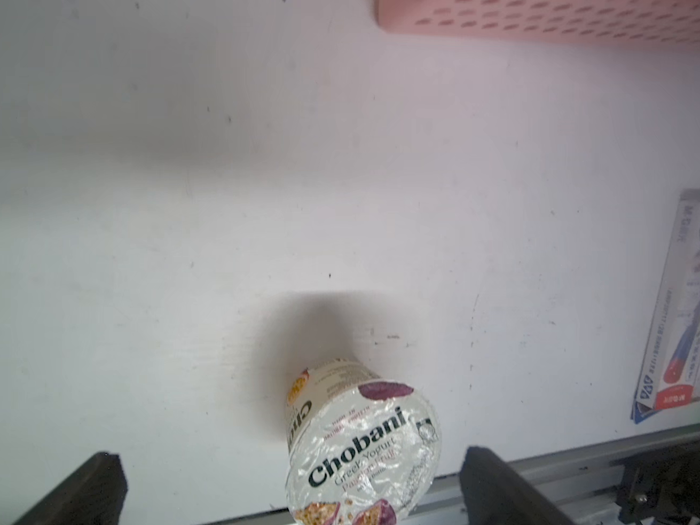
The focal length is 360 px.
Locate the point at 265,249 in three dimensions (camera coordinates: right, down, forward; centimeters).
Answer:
(-5.2, -0.7, 20.8)

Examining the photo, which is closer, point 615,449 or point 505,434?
point 505,434

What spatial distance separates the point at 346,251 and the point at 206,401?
0.124m

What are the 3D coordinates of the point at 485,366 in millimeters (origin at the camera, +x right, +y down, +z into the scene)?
(103, 77, 302)

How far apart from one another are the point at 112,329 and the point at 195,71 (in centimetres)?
13.7

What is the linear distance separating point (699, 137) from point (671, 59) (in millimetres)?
74

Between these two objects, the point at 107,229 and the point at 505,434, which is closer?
the point at 107,229

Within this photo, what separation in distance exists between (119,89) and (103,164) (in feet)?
0.115

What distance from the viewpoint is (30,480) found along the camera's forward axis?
0.176m

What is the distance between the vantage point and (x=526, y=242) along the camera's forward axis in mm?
292

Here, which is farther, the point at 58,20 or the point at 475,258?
the point at 475,258

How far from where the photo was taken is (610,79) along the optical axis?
0.293 m

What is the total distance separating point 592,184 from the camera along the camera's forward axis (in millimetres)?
308

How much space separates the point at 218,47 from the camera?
0.581 feet

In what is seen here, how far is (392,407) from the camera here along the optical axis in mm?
200

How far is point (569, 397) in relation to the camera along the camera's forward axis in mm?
352

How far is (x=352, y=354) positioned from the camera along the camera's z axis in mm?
249
